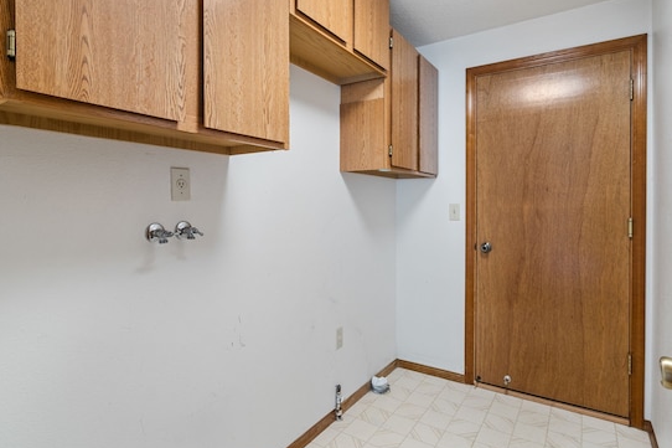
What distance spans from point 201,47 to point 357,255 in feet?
5.19

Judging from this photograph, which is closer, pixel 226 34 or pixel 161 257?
pixel 226 34

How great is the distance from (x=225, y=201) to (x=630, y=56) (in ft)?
7.47

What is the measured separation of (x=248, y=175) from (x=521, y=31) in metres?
1.95

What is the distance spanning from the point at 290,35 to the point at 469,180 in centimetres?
151

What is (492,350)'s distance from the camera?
7.99ft

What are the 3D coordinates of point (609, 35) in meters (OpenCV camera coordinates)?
(1.55, -1.07, 1.99)

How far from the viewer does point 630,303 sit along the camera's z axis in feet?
6.57

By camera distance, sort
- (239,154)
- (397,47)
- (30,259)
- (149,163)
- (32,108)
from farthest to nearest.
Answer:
(397,47)
(239,154)
(149,163)
(30,259)
(32,108)

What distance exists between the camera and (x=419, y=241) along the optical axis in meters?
2.69

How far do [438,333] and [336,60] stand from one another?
1.93 m

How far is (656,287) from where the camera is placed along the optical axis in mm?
1809

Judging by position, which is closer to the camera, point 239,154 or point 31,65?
point 31,65

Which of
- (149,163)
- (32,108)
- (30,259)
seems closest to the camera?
(32,108)

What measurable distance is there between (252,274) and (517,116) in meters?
1.87

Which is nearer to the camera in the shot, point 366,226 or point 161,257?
point 161,257

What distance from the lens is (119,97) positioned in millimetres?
836

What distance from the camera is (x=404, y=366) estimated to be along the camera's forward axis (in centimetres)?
279

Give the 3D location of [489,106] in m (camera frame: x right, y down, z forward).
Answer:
(1.01, -0.78, 2.38)

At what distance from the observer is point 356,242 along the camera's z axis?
2.32 m

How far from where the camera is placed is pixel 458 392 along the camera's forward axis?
2.42 metres

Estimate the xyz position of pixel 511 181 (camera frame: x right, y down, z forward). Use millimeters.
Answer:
(1120, -269, 2309)

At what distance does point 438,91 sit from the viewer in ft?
8.39
